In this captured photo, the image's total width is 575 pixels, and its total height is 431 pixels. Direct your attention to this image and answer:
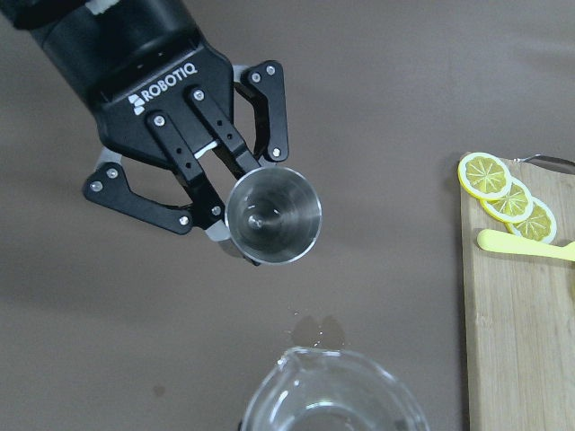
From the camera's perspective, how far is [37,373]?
1.113ft

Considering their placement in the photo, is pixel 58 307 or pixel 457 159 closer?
pixel 58 307

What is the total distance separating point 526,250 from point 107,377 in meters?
0.412

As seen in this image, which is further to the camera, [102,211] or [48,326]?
[102,211]

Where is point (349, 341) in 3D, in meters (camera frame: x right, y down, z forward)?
(0.056, 0.119, 0.387)

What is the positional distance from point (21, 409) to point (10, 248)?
0.136m

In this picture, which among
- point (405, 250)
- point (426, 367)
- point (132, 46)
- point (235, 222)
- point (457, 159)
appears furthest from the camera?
point (457, 159)

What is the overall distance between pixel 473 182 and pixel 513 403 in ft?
0.709

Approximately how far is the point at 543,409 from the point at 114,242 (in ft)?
1.382

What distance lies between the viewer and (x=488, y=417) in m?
0.366

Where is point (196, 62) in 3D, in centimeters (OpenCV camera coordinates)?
(-4.9, -8.0, 22.0)

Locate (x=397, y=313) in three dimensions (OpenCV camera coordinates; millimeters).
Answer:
(106, 97, 404)

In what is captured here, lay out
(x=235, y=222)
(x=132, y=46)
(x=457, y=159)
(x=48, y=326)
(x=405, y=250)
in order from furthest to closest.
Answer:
(x=457, y=159)
(x=405, y=250)
(x=48, y=326)
(x=235, y=222)
(x=132, y=46)

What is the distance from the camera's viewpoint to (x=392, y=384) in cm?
37.9

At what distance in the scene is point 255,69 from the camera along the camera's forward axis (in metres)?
0.237

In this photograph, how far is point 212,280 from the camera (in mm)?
388

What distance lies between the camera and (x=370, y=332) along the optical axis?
0.393 meters

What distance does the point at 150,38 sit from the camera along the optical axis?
0.198 m

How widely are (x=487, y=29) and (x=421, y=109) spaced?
0.587 feet

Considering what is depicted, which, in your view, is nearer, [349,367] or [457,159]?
[349,367]

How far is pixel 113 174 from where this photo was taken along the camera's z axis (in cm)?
21.4

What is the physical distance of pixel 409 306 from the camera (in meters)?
0.408

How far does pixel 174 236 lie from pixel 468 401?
0.315 m
